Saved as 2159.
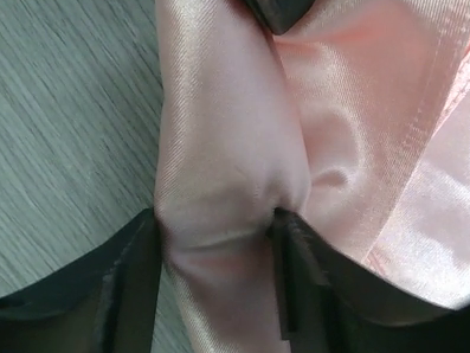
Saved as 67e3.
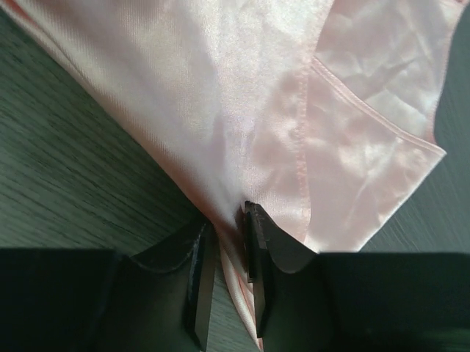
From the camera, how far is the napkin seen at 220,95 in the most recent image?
0.145 m
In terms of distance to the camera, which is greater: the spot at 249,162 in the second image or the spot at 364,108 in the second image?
the spot at 364,108 in the second image
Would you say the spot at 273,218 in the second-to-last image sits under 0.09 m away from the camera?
no
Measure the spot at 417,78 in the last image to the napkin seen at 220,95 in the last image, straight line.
0.207 m
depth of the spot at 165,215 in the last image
0.139 m
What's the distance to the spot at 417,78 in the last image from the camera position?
0.254 m
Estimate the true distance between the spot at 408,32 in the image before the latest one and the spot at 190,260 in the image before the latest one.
0.089 m
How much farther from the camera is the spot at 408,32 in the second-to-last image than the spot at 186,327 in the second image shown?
0.059 m
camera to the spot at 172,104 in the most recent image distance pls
0.132 m
